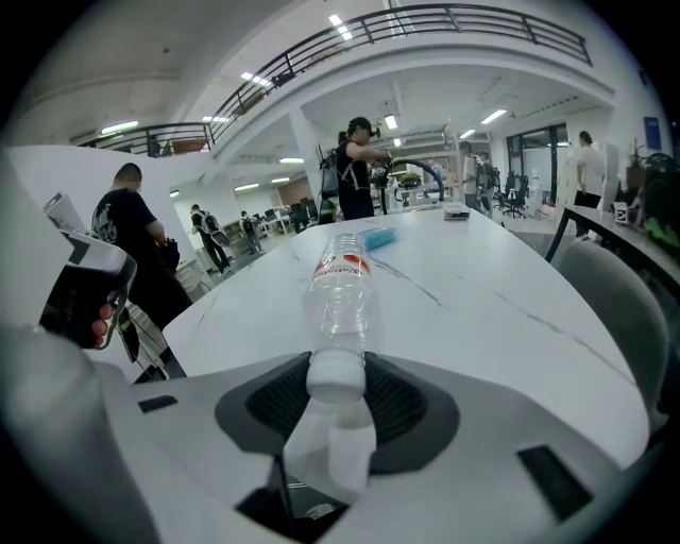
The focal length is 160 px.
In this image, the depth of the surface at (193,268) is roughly 126 cm.
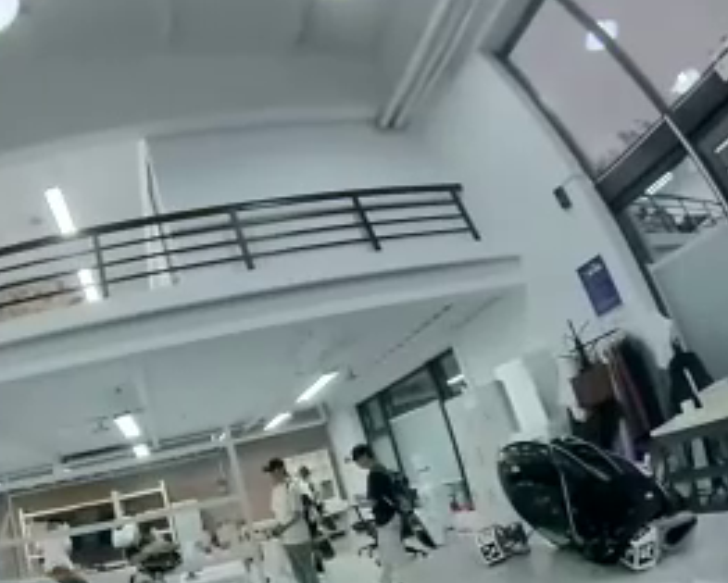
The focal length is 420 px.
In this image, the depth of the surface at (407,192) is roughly 485 cm.
